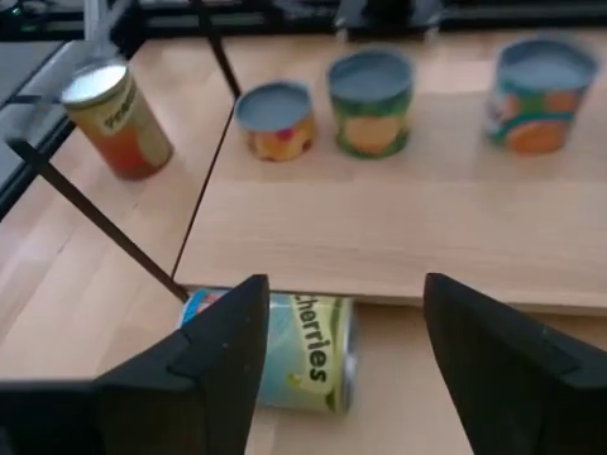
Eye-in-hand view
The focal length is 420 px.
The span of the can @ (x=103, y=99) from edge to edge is 5.8 cm.
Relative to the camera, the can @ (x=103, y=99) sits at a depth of 33.9 cm.
